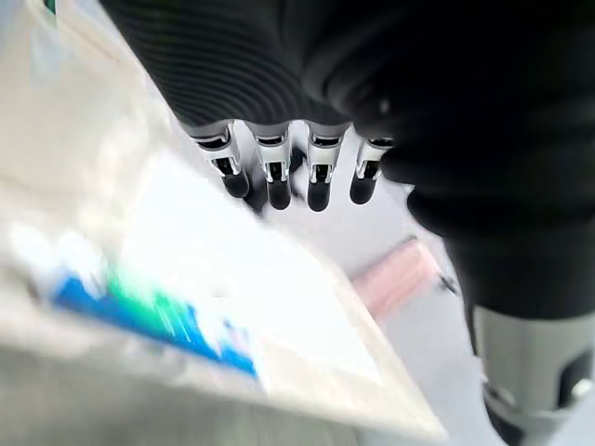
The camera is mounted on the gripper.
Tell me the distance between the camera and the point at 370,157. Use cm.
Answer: 14.9
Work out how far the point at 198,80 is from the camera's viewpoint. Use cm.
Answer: 7.8
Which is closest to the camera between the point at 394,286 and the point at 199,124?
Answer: point at 199,124
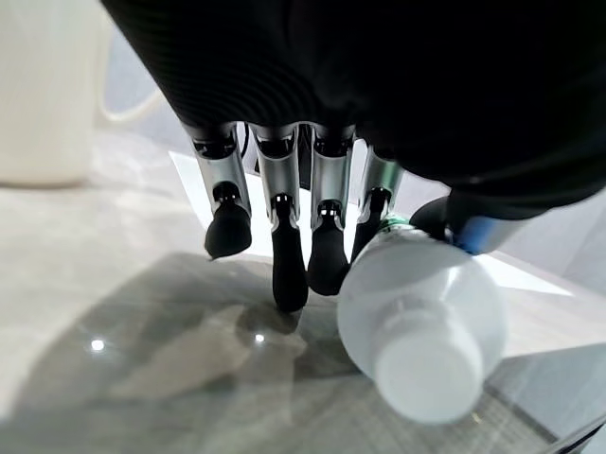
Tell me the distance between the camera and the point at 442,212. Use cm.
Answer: 12.2
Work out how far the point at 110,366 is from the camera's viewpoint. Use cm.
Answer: 10.9
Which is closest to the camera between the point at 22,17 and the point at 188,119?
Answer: point at 188,119
